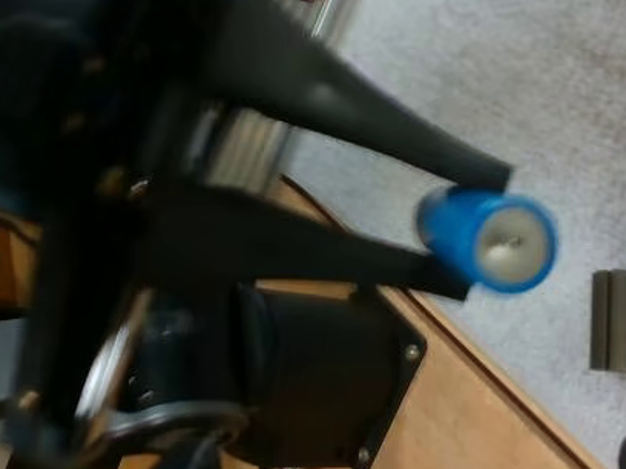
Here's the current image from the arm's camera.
the spot at pixel [468, 170] range from camera	199 millimetres
the spot at pixel [310, 173] range from camera	635 millimetres
the spot at pixel [324, 376] range from camera	498 millimetres
